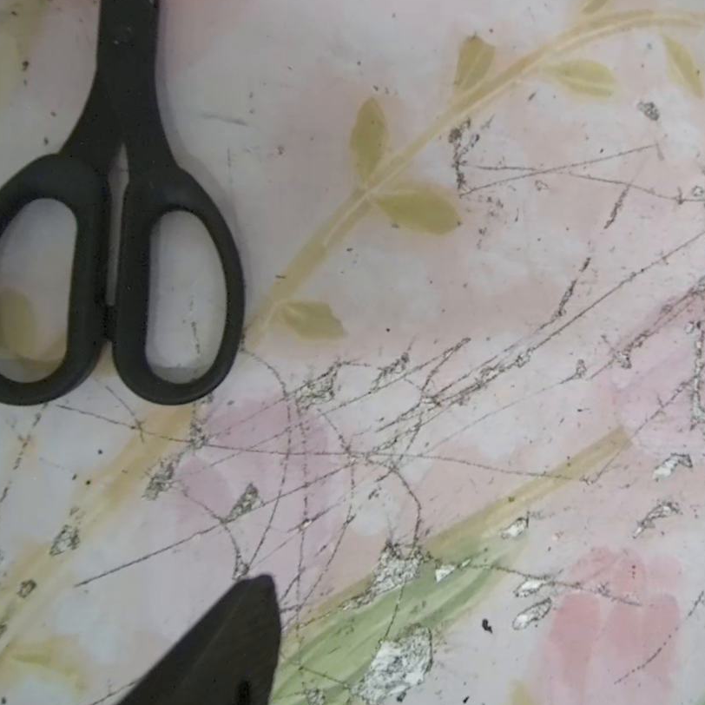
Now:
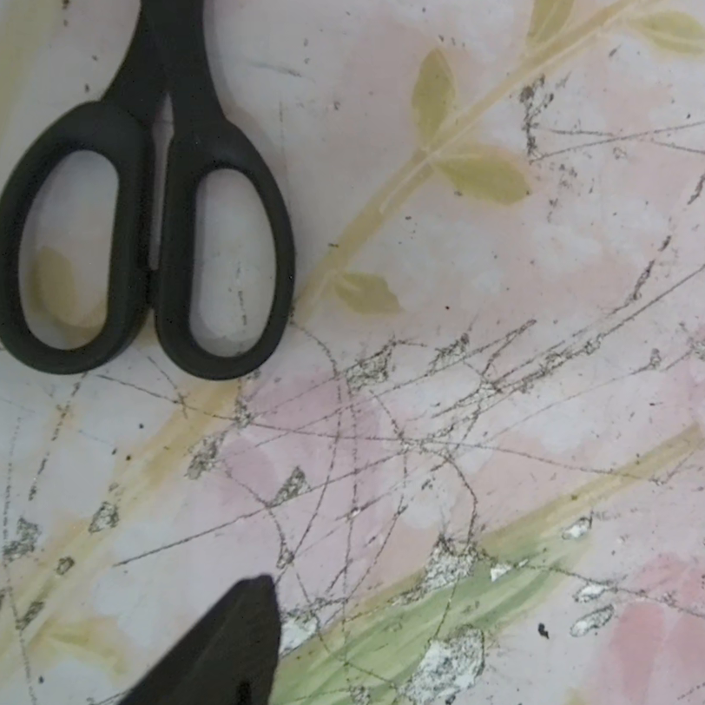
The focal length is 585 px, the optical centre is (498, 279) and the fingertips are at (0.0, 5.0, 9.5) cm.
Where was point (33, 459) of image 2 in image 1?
out of view
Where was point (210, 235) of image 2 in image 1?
[164, 272]
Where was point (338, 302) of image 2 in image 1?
[285, 329]
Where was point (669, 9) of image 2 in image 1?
[581, 58]
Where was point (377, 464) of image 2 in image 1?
[326, 477]
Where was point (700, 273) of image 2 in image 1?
[618, 290]
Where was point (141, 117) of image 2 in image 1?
[98, 166]
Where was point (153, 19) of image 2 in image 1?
[108, 78]
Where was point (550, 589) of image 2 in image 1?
[491, 586]
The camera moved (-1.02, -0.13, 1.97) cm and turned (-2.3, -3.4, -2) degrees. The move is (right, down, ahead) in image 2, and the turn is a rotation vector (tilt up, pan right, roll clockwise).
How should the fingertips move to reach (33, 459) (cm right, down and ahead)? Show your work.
Match in image 1: out of view, so can't triangulate
Depth by eye ≈ 15.4 cm
Right of the camera ≈ -12.3 cm
Down from the camera ≈ 4.5 cm
Offset = (right, down, depth) - fingertips = (-12.3, 4.5, 15.4) - (0.0, 5.0, 9.5) = (-12.3, -0.5, 5.9) cm
Between the fingers? no
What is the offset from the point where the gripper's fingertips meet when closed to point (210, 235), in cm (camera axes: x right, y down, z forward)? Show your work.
Match in image 1: (164, 272)
Lens distortion: small
With the camera's turn undone = (164, 272) rotated by (2.3, 3.4, 2) degrees = (209, 238)
Shift in y = 238 - 235 = 3 px, too small to triangulate
Depth by eye ≈ 16.3 cm
Right of the camera = (x - centre x) · depth / focal length = (210 - 498) · 16.3 / 585 = -8.0 cm
Down from the camera = (y - centre y) · depth / focal length = (235 - 279) · 16.3 / 585 = -1.2 cm
Offset = (right, down, depth) - fingertips = (-8.0, -1.2, 16.3) - (0.0, 5.0, 9.5) = (-8.0, -6.2, 6.8) cm
Between the fingers? no
